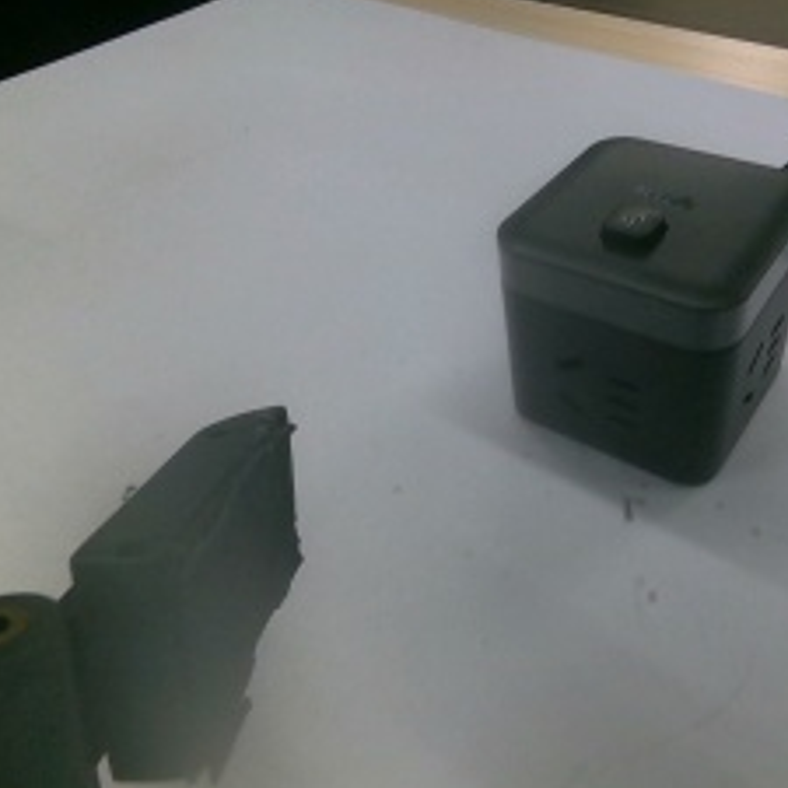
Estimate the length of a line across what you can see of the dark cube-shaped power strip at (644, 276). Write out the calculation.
Real span ≈ 7.7 cm
Edge pixels: (601, 449), (676, 150)
Apparent span = √((676 − 601)² + (449 − 150)²) = 308 px
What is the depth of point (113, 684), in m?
0.07
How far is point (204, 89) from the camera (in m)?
0.40
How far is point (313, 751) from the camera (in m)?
0.15
